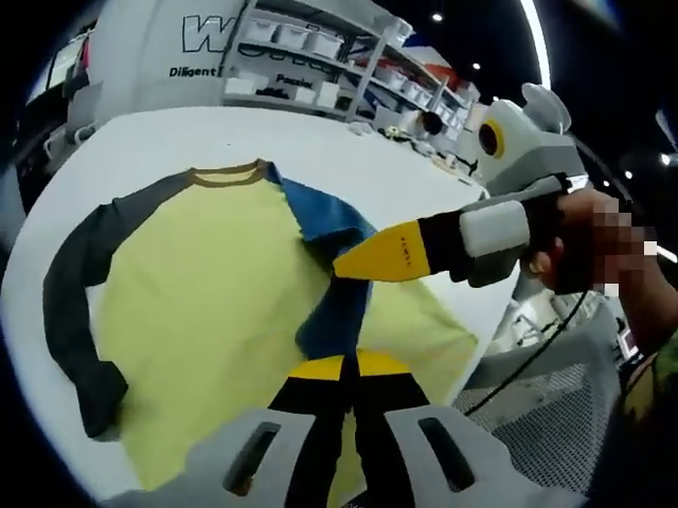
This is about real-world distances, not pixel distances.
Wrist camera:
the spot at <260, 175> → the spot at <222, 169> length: 3 inches
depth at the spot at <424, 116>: 69 inches
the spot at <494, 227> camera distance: 3 inches
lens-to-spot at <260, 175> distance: 13 inches
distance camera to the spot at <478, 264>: 4 inches
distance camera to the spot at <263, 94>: 66 inches
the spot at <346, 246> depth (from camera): 10 inches
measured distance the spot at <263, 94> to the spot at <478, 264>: 94 inches
